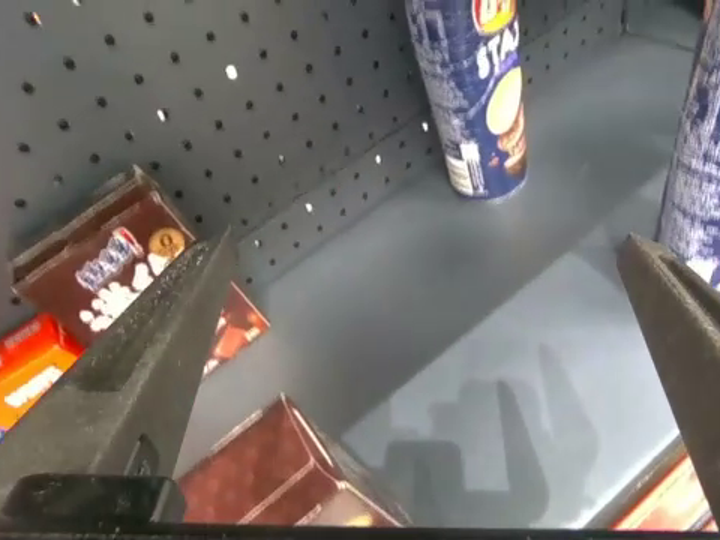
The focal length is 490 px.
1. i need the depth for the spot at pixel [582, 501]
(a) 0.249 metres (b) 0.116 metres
a
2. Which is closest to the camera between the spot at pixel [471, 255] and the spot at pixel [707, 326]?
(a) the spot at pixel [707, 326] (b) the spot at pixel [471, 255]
a
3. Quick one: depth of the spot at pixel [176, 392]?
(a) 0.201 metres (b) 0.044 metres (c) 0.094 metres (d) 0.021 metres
c
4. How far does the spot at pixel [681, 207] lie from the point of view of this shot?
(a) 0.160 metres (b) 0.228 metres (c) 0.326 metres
b
